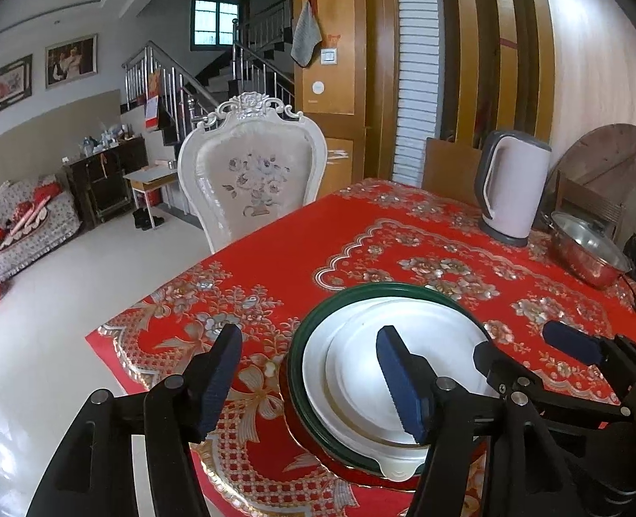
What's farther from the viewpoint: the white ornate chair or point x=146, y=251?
point x=146, y=251

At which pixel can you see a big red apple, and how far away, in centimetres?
no big red apple in this image

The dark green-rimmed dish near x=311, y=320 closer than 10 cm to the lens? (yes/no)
no

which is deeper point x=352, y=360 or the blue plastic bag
not in this picture

